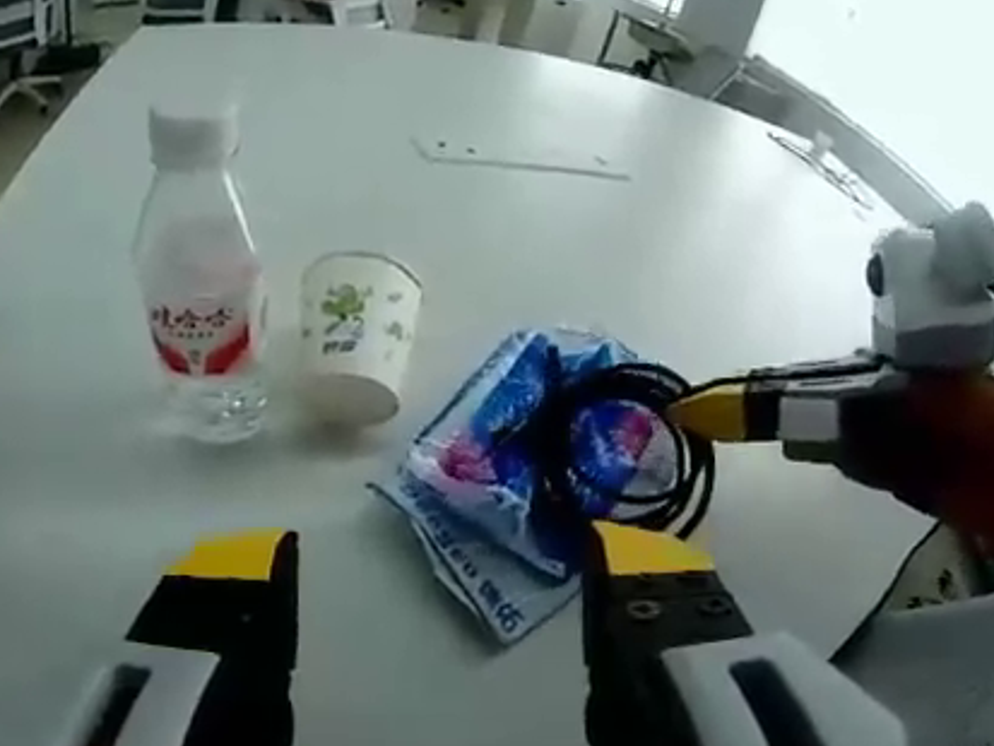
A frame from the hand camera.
(1) relative to the camera, is the white paper cup farther or closer than the thin flat strip?
[A] farther [B] closer
Solution: [B] closer
(2) Relative to where the thin flat strip is in the frame, is the white paper cup up or down?
[A] up [B] down
Solution: [B] down
(3) Which side of the image would the thin flat strip move toward on its way to the white paper cup, the left or the right?
[A] right [B] left
Solution: [B] left
(4) With the gripper fingers opening to 3 cm, is the white paper cup narrow enough to fit between them?
[A] No [B] Yes
Solution: [A] No
